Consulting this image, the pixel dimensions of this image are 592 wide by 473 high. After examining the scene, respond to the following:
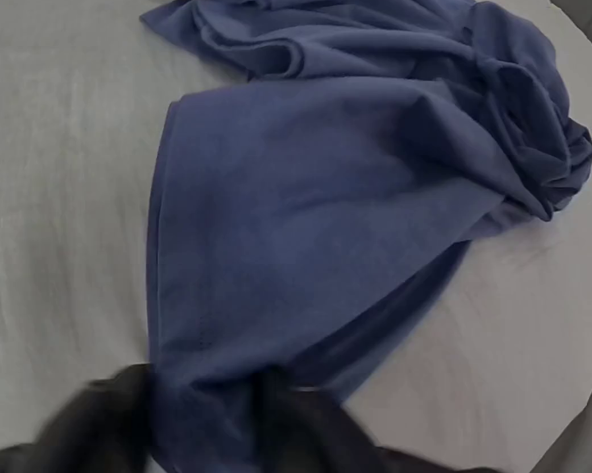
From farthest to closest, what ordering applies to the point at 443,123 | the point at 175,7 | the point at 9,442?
1. the point at 175,7
2. the point at 443,123
3. the point at 9,442

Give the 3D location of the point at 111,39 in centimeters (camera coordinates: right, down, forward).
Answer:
(-11.1, -13.1, 15.8)

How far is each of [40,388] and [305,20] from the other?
0.23 meters

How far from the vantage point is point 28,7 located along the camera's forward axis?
0.15 meters

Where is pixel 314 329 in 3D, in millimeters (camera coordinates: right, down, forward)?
(8, 33, 113)

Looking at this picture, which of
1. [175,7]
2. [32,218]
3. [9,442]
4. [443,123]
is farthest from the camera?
[175,7]

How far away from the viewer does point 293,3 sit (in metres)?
0.17

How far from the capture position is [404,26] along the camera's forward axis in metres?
0.19

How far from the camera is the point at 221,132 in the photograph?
0.12m

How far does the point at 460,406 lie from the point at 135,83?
0.797 feet

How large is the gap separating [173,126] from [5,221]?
0.296 feet

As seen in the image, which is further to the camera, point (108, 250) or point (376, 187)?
point (376, 187)

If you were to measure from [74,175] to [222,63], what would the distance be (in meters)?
0.11

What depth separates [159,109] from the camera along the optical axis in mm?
147

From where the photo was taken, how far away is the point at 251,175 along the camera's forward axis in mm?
122

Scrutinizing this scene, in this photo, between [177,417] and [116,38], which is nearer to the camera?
[177,417]

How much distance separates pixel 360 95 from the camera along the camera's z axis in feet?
0.46

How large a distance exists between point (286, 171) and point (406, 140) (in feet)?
0.23

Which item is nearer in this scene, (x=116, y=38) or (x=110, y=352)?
(x=110, y=352)

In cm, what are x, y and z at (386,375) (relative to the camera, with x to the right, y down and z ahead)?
(4.3, 6.0, 13.3)

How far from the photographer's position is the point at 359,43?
16.4cm

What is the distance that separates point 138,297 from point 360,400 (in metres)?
0.10

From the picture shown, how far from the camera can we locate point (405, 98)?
0.14m
